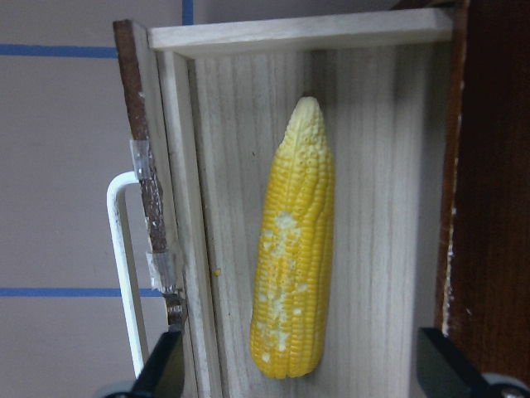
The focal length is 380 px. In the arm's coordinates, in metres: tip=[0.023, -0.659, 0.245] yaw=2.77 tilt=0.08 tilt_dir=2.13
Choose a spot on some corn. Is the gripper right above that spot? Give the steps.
Corn: pixel (295, 249)
Where the gripper would land: (280, 273)
Offset right in the image ≈ 0.009 m
Offset up in the image ≈ 0.015 m
Image right, in the arm's axes = (cos(yaw), sin(yaw)) = (cos(2.77), sin(2.77)) = (-0.932, 0.363)
Image up, in the arm's axes = (-sin(yaw), cos(yaw)) = (-0.363, -0.932)
Move = offset right * image right + offset up * image up = 0.009 * (-0.932, 0.363) + 0.015 * (-0.363, -0.932) = (-0.014, -0.011) m
Goal = tip + move = (0.023, -0.659) + (-0.014, -0.011) = (0.009, -0.670) m
Length of the move = sqrt((-0.014)^2 + (-0.011)^2) = 0.018 m
Lined up (within 0.02 m)? 0.018 < 0.02, so yes
